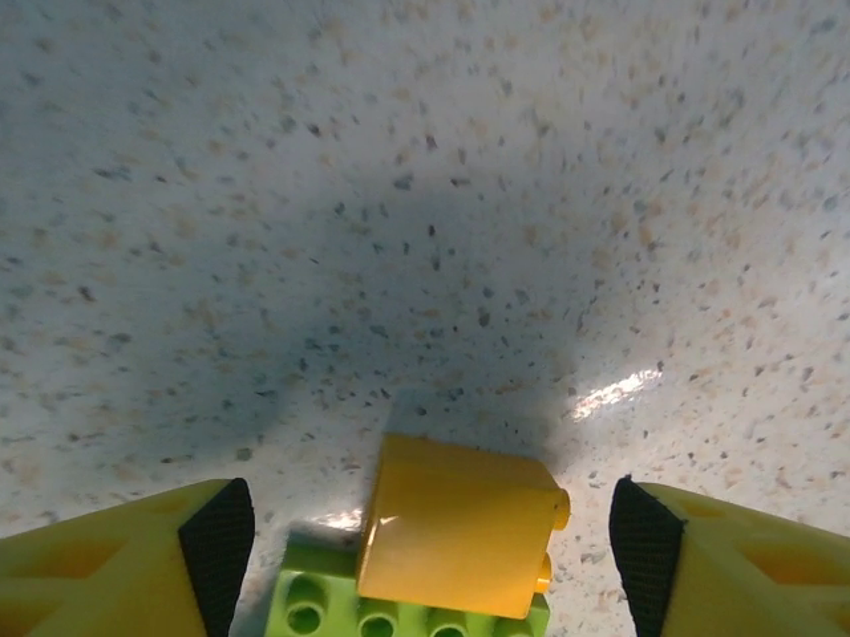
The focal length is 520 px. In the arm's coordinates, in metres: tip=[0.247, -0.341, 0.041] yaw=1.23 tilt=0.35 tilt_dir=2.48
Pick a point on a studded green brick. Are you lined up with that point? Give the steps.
Studded green brick: pixel (399, 613)
Where the gripper would land: (425, 475)
Offset right in the image ≈ -0.005 m
Offset up in the image ≈ -0.036 m
Image right, in the arm's axes = (cos(yaw), sin(yaw)) = (cos(1.23), sin(1.23)) = (0.334, 0.942)
Image up, in the arm's axes = (-sin(yaw), cos(yaw)) = (-0.942, 0.334)
Move = offset right * image right + offset up * image up = -0.005 * (0.334, 0.942) + (-0.036) * (-0.942, 0.334) = (0.032, -0.017) m
Goal = tip + move = (0.247, -0.341) + (0.032, -0.017) = (0.279, -0.358) m
Distance to move = sqrt(0.032^2 + (-0.017)^2) = 0.036 m
Lined up (within 0.02 m)? 0.036 >= 0.02, so no
